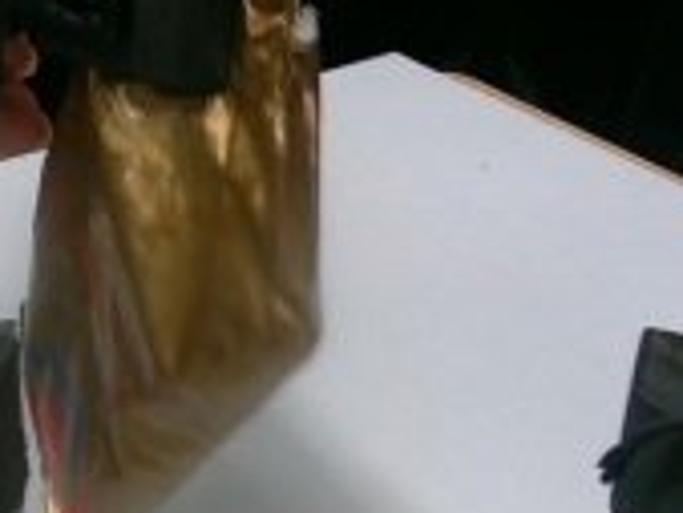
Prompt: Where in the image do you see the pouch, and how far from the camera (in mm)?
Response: (x=175, y=240), 167mm

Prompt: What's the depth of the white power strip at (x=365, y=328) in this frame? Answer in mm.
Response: I can't spot any white power strip.

